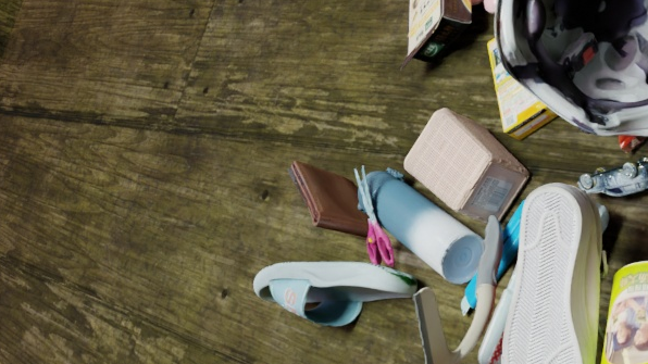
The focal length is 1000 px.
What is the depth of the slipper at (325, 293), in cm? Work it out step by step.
Edges: (253, 289), (417, 289)
True size across the line of sight ≈ 20.7 cm
Size in the image = 417 - 253 = 164 px
Distance = focal length · true size / size in the image = 1000 · 20.7 / 164 = 126.2 cm
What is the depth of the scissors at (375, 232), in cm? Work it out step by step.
Edges: (355, 168), (389, 267)
True size across the line of sight ≈ 12.9 cm
Size in the image = √((389 - 355)² + (267 - 168)²) = 105 px
Distance = focal length · true size / size in the image = 1000 · 12.9 / 105 = 122.9 cm
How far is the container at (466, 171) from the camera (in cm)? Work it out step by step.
Edges: (419, 135), (514, 200)
True size across the line of sight ≈ 13.5 cm
Size in the image = √((514 - 419)² + (200 - 135)²) = 115 px
Distance = focal length · true size / size in the image = 1000 · 13.5 / 115 = 117.4 cm
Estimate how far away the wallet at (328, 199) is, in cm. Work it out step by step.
Edges: (291, 163), (366, 234)
True size across the line of sight ≈ 13.6 cm
Size in the image = √((366 - 291)² + (234 - 163)²) = 103 px
Distance = focal length · true size / size in the image = 1000 · 13.6 / 103 = 132.0 cm
